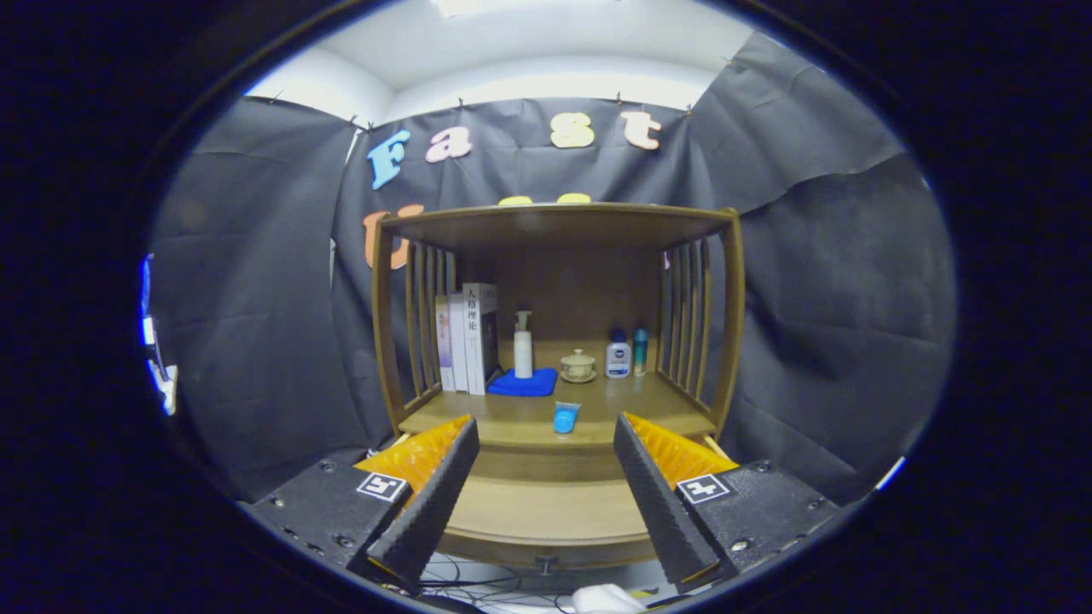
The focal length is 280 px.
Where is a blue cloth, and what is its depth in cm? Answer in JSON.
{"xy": [509, 386], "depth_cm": 56.6}
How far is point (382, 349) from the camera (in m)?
0.35
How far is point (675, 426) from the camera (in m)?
0.38
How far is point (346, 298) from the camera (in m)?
0.96
